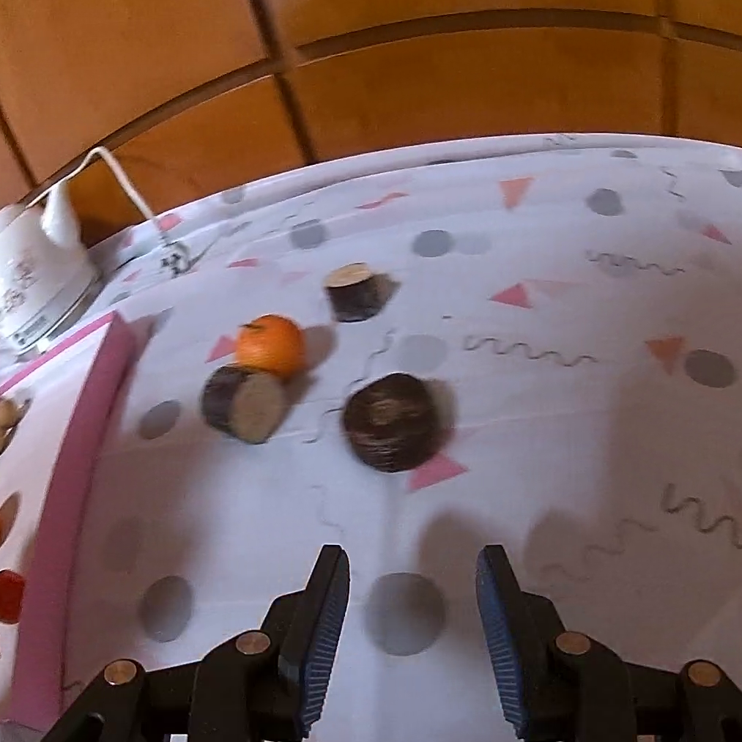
The estimated width of the dark round fruit at [396, 420] is 4 cm.
